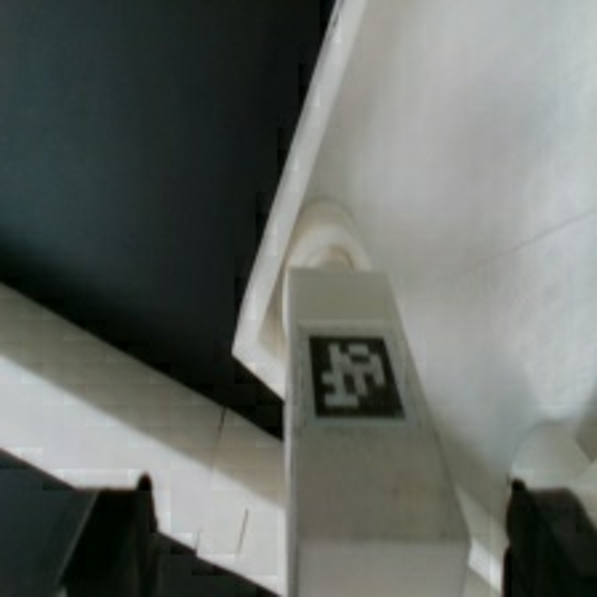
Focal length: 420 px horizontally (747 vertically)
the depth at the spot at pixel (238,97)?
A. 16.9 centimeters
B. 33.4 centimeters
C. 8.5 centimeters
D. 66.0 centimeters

A

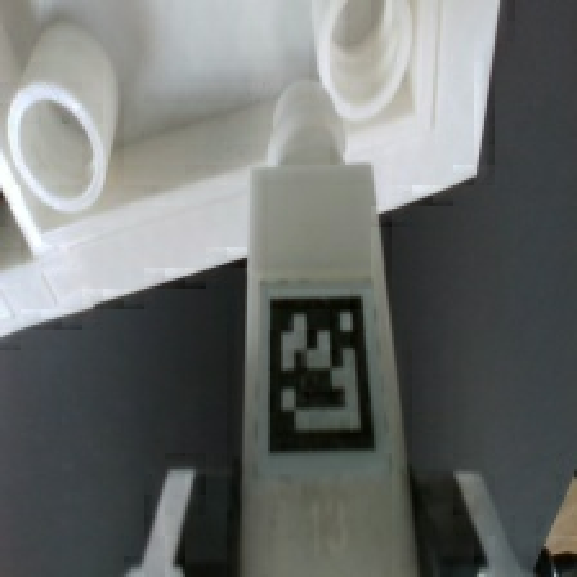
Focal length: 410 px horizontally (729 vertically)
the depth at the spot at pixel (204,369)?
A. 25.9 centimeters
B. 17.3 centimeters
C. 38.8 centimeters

A

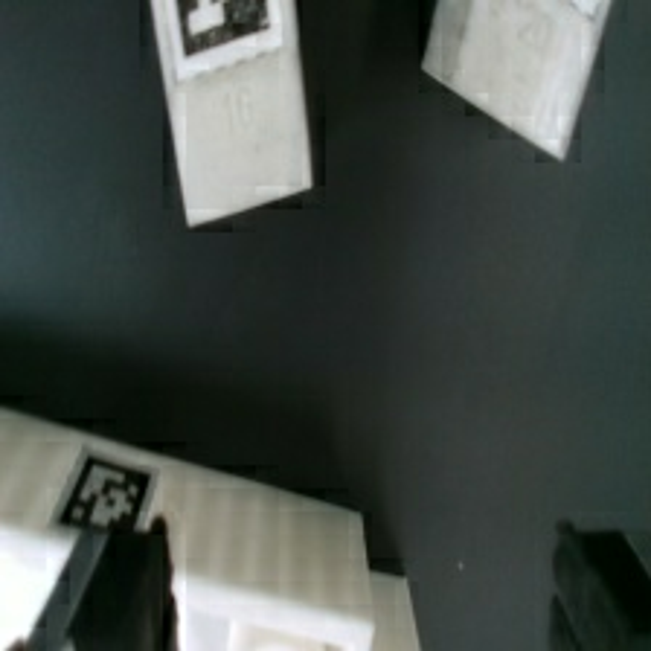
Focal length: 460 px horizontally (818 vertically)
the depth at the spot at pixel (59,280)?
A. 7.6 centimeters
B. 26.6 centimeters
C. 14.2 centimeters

C

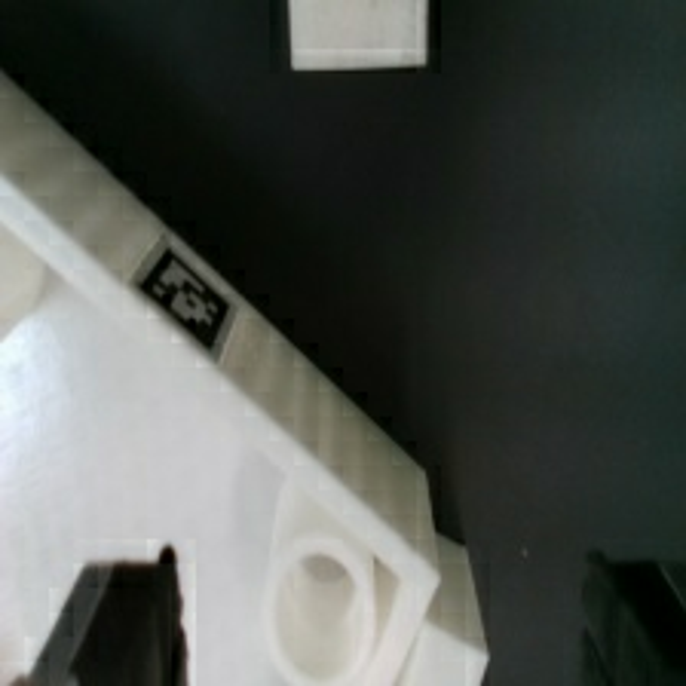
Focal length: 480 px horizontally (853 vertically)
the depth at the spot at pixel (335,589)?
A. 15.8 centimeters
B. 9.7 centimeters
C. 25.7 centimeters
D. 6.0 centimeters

A

